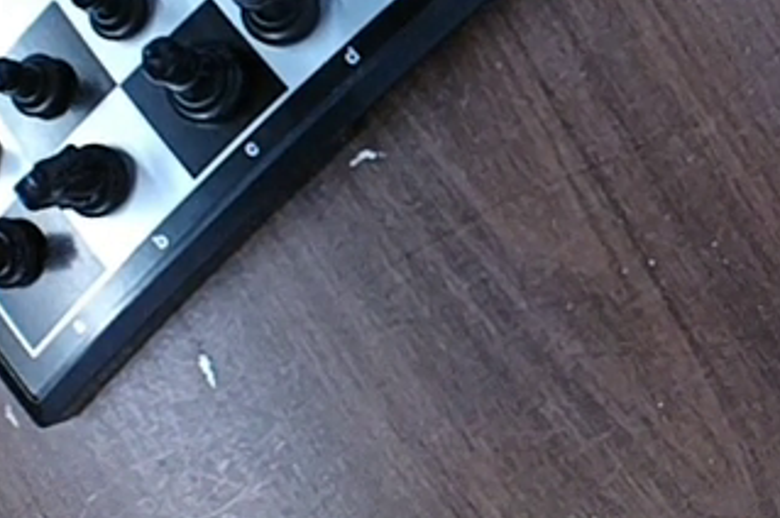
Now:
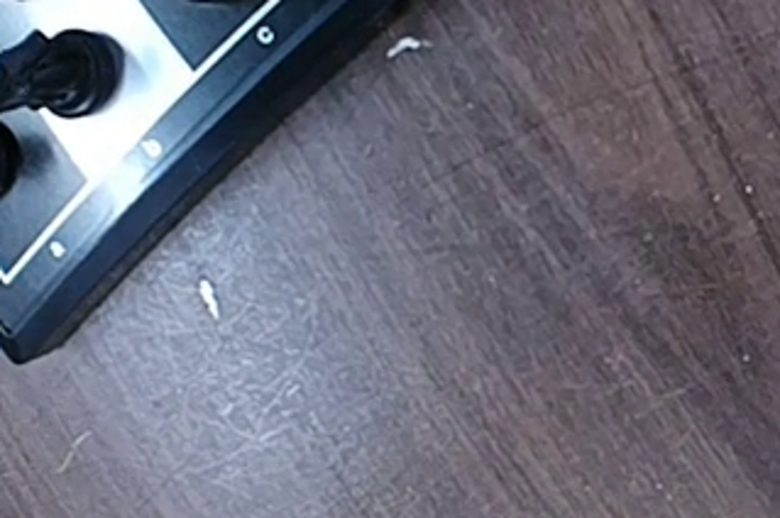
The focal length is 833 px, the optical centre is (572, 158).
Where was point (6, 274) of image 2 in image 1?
[33, 349]
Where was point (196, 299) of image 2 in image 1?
[196, 370]
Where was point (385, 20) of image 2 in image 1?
[347, 136]
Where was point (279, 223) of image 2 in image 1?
[265, 305]
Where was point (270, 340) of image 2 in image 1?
[259, 404]
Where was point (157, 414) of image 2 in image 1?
[162, 471]
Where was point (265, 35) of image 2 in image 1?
[252, 149]
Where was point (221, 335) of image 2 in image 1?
[217, 401]
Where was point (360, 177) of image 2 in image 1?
[331, 265]
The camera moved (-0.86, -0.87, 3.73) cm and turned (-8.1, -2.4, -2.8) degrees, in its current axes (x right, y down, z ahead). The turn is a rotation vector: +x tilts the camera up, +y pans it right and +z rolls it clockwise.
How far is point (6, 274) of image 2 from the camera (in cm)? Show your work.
Match in image 1: (33, 349)
Lens distortion: too large to triangulate
Depth by eye ≈ 14.6 cm
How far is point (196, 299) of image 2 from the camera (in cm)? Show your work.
Match in image 1: (196, 370)
Lens distortion: too large to triangulate
Depth by eye ≈ 16.5 cm
